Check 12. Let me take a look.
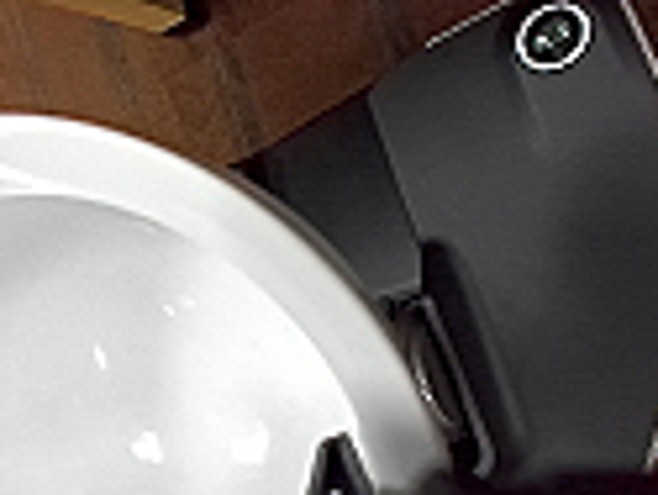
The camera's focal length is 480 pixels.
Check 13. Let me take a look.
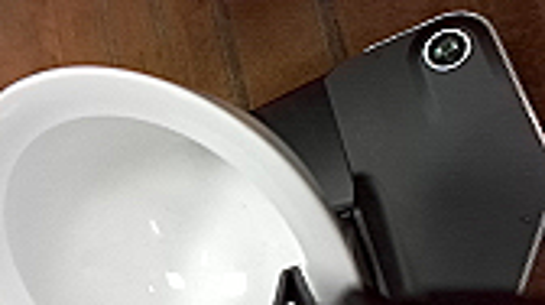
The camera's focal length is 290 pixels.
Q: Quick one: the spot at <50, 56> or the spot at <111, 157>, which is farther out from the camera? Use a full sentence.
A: Comparing how far the spot at <111, 157> and the spot at <50, 56> are from the camera, the farther is the spot at <50, 56>.
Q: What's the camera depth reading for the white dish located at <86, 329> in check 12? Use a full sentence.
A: In camera coordinates, the white dish located at <86, 329> in check 12 has a depth of 16.0 cm.
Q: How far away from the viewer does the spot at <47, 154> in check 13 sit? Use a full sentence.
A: Along the camera's viewing axis, the spot at <47, 154> in check 13 is 14.2 cm out.
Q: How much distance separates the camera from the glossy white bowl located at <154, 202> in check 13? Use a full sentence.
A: The z-distance from the camera to the glossy white bowl located at <154, 202> in check 13 is 16.3 cm.
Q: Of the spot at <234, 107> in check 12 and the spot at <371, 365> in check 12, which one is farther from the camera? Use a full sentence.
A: Of the two, the spot at <371, 365> in check 12 and the spot at <234, 107> in check 12, the farther is the spot at <234, 107> in check 12.
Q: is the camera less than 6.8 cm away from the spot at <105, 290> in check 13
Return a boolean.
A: false
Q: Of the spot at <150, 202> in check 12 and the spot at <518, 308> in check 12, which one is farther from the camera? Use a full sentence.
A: From the camera's viewpoint, the farther of the spot at <518, 308> in check 12 and the spot at <150, 202> in check 12 is the spot at <518, 308> in check 12.
